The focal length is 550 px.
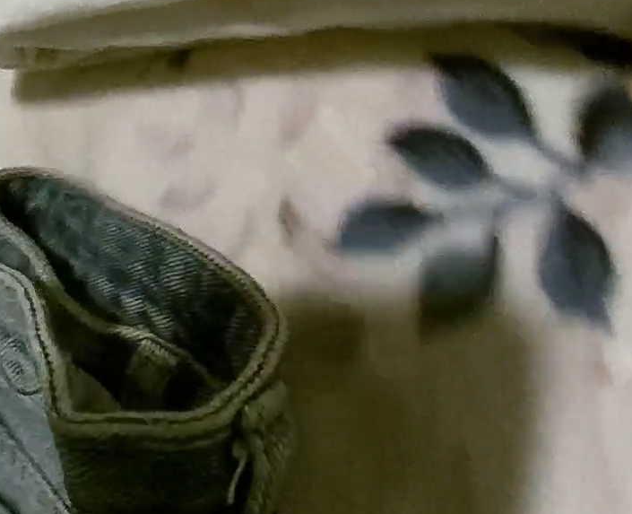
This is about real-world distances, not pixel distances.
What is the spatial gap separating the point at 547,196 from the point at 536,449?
63mm

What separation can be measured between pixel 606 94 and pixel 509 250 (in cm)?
5.1

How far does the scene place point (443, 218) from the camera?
0.141 metres

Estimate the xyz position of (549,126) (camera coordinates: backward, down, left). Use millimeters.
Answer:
(-132, -34, -62)

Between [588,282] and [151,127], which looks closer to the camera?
[588,282]

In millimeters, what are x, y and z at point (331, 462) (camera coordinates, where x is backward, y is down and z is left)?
(-147, 57, -6)

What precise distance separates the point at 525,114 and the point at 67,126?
0.163 metres

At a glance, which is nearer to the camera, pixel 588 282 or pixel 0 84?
pixel 588 282

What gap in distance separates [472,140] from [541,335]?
0.052m

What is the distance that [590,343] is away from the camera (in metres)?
0.124

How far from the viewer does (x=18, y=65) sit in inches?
6.79

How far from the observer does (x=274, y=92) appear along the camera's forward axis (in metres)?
0.162

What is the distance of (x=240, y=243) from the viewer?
0.163m

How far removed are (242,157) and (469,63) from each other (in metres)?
0.073

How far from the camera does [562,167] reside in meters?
0.131

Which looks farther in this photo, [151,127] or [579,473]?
[151,127]

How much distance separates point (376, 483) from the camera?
14.2 cm

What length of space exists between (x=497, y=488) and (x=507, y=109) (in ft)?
0.316

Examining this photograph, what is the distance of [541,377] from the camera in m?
0.129

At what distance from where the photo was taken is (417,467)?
139mm

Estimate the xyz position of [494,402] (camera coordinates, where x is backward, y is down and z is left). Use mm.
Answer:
(-133, 35, -47)
